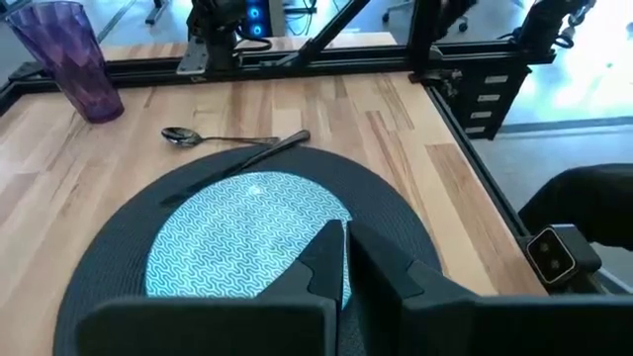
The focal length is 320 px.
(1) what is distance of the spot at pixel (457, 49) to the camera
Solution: I'd say 65.3 cm.
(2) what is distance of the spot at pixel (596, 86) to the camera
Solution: I'd say 218.5 cm.
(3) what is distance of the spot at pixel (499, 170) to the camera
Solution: I'd say 163.5 cm.
